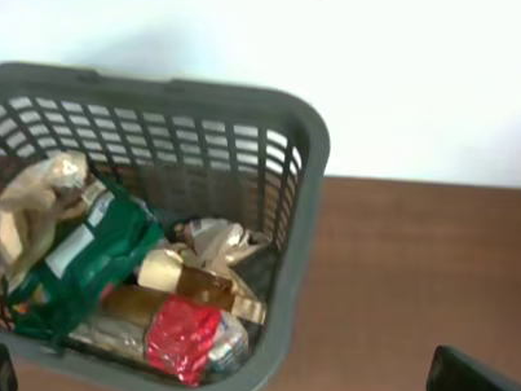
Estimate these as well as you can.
What's the straight distance from the container at 213,149 over to the shiny red packet at 188,321? A rough figure will do.
20 centimetres
For a 3 centimetres opening, is the shiny red packet at 188,321 narrow enough? Write 1 for yes and 0 for no.
0
What distance separates the shiny red packet at 188,321 from the camera? A rough figure will do.
47 centimetres
